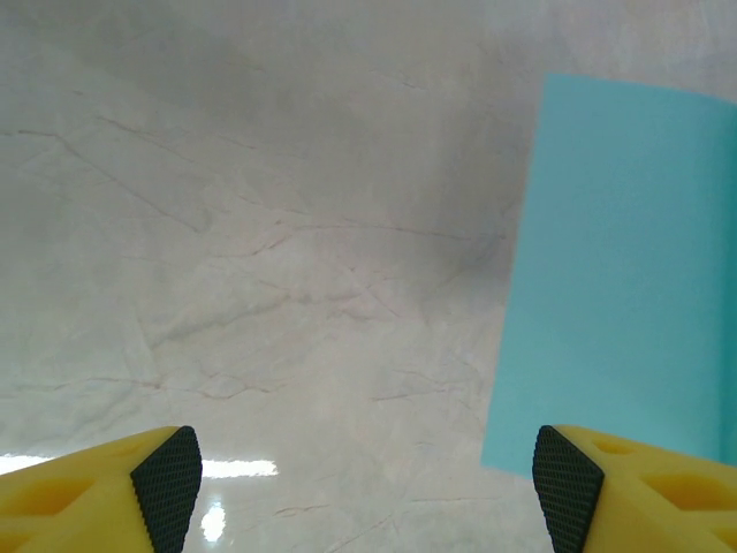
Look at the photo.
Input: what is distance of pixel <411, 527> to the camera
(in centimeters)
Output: About 29.3 centimeters.
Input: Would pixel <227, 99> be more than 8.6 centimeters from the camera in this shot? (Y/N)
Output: Y.
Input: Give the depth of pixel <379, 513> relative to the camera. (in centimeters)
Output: About 27.4 centimeters.
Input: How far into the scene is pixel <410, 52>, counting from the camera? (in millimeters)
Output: About 250 millimeters.
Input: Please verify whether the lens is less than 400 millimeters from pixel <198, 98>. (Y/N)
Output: Y.
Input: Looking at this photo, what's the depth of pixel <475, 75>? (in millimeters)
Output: About 282 millimeters.
